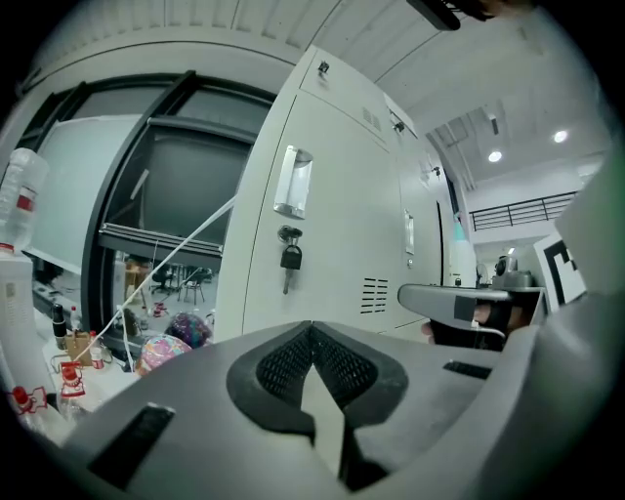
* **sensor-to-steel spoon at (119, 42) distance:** steel spoon not visible
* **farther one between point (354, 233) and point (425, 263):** point (425, 263)
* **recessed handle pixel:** (294, 183)
